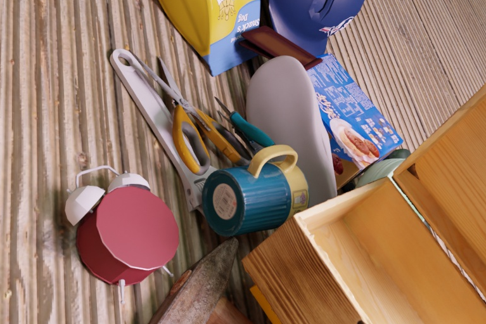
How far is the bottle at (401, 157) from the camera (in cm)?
103.5
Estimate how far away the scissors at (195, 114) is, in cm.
76.1
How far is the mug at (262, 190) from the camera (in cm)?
69.3
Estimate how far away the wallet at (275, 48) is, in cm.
92.1
